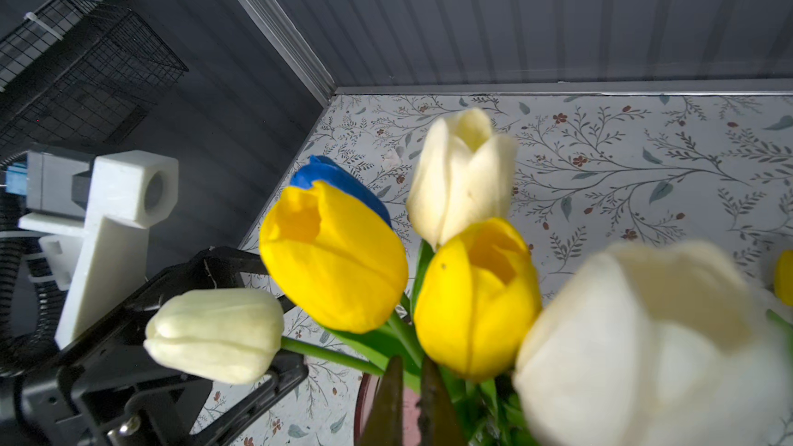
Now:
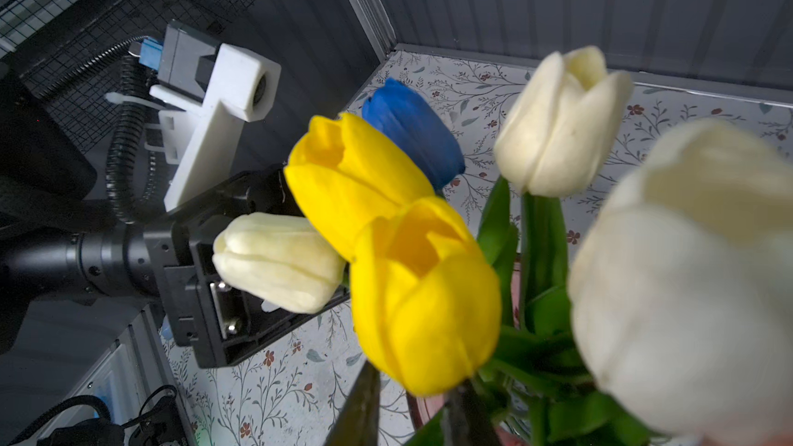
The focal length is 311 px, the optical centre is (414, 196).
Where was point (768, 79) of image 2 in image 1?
[662, 73]
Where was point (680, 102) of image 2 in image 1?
[595, 105]
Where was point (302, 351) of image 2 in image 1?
[282, 429]
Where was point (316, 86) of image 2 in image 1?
[260, 144]
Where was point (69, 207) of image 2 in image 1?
out of view
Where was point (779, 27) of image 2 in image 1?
[659, 30]
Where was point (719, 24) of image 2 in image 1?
[612, 34]
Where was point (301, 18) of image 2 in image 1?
[233, 82]
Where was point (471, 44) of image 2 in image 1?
[406, 78]
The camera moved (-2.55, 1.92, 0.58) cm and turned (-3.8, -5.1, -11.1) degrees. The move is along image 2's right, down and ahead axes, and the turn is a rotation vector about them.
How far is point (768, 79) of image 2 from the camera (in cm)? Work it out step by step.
In image 1: (662, 73)
Lens distortion: small, but non-square pixels can throw off triangulation
Depth: about 35.6 cm
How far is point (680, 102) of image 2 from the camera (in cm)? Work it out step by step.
In image 1: (595, 105)
Lens distortion: small
With the camera's turn undone = (595, 105) rotated by (3.8, 5.1, 11.1) degrees = (656, 119)
Shift in x = 656 - 680 = -24 px
Pixels from centre = 656 - 414 = 242 px
Depth = (focal length * move right - pixels from centre * move ahead) / shift = (311 * (-2.55) - 242 * 0.58) / (-24) = (-793.05 - 140.36) / (-24) = -933.41 / (-24) = 38.9 cm
